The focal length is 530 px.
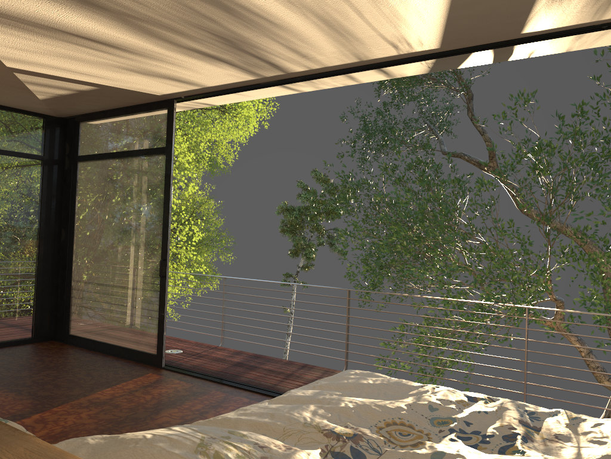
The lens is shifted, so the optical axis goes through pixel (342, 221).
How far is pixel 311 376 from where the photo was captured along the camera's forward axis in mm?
4699

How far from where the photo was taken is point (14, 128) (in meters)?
5.52

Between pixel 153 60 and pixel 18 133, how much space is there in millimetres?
3195

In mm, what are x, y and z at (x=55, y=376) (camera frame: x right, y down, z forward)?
(-2424, 1305, 4457)

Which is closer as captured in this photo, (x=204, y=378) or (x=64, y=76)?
(x=64, y=76)

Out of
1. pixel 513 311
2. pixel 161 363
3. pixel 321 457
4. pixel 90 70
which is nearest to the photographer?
pixel 321 457

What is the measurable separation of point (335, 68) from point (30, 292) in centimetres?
422

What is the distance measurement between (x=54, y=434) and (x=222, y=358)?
2.13 m

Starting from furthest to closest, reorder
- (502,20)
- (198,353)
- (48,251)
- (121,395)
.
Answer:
(48,251) > (198,353) > (121,395) > (502,20)

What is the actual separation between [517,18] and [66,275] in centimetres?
530

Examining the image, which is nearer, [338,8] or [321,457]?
[321,457]

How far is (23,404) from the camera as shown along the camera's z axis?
3707 millimetres

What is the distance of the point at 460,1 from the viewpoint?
2.39 metres

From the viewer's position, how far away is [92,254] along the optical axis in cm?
553

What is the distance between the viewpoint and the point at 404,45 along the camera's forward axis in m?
3.20

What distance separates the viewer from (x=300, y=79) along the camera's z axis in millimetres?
4164

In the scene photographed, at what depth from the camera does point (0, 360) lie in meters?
4.91

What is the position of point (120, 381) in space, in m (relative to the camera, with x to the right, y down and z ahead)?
(-1.84, 1.32, 4.37)

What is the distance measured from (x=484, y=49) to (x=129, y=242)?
3.75m

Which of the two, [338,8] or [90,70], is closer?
[338,8]

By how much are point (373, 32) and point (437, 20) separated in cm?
36

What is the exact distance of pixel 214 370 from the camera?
4819 mm

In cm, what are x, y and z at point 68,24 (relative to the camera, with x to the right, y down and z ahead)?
(-127, -91, 245)
